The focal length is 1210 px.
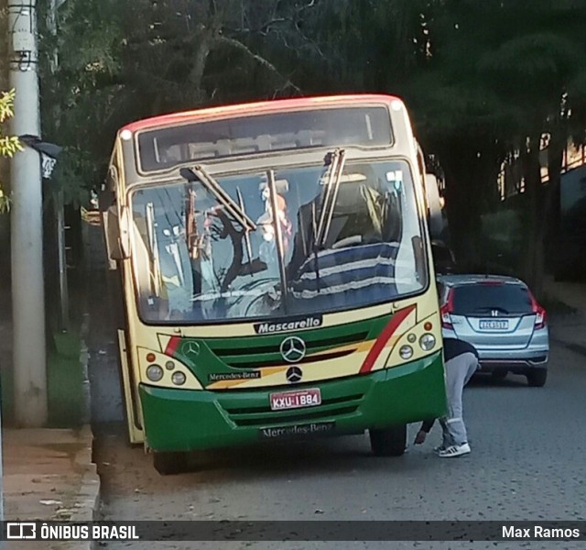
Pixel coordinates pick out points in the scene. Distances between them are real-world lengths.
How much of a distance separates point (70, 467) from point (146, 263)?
6.67 feet

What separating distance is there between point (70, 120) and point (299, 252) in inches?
365

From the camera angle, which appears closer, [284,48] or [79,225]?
[284,48]

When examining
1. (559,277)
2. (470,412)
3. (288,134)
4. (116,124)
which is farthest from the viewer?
(559,277)

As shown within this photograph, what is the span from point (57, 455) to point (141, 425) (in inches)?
52.3

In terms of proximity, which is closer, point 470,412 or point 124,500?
point 124,500

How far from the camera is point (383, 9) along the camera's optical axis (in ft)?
82.9

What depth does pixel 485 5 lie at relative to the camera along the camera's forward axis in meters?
23.1

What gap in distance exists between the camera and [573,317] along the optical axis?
3000 cm

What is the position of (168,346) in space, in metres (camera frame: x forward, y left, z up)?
(9.83, 1.00, -0.58)

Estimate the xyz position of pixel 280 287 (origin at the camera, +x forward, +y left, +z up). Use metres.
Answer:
(9.95, 0.10, -0.10)

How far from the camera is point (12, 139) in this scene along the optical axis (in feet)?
31.6

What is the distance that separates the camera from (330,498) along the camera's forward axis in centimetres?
944

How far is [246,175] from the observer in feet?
33.3

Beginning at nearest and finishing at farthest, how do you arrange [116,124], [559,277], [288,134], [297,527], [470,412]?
[297,527] < [288,134] < [470,412] < [116,124] < [559,277]

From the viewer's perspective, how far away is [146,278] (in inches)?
394

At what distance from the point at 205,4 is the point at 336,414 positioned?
17.0 meters

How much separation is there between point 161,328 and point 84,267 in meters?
28.8

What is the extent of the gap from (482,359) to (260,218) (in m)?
7.95

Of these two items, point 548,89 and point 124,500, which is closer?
point 124,500

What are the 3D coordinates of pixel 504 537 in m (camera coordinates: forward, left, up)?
(8.02, -1.40, -1.73)

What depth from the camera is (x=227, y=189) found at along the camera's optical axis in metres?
10.1

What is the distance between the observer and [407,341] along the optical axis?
10.0 metres
